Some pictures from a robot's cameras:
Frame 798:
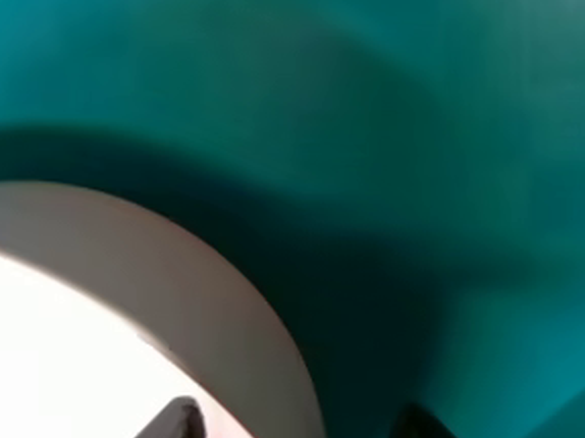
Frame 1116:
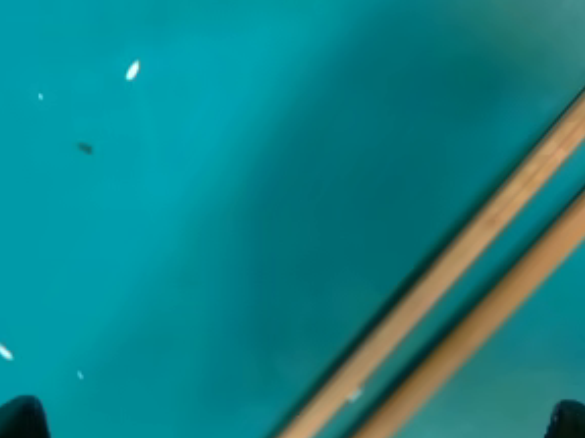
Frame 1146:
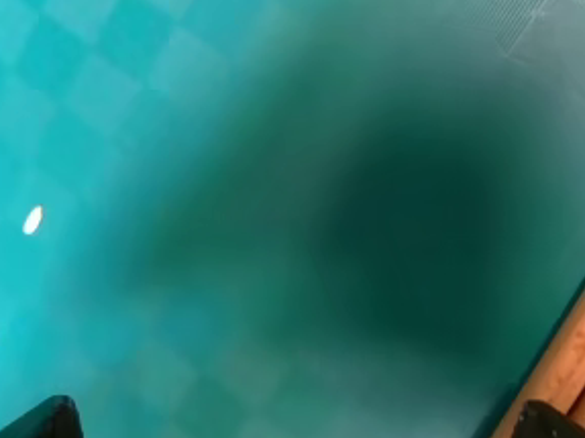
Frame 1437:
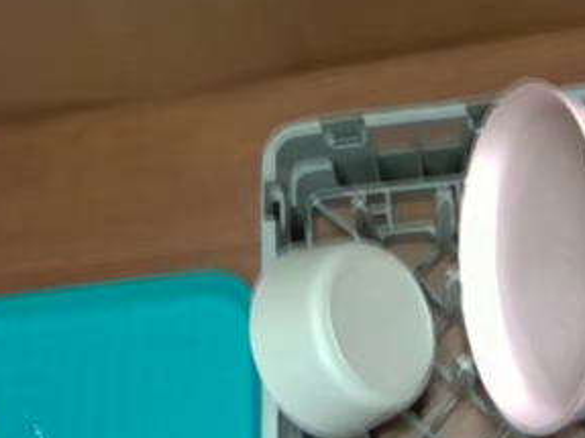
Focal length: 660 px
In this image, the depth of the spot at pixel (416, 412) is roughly 44.4 cm.
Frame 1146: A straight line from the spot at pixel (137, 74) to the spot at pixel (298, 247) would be 4.3 cm long.
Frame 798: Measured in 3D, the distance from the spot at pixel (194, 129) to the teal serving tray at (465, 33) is 4.8 cm.
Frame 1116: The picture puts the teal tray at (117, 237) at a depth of 20.0 cm.
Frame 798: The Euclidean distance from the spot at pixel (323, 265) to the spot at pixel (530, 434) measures 5.1 cm.
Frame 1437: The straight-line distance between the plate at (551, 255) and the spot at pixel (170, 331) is 28.8 cm.
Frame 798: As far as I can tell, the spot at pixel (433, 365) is 12.3 cm from the camera.
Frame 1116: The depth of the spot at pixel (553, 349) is 17.1 cm.
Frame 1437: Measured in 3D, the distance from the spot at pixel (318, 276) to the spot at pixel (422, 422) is 14.1 cm.
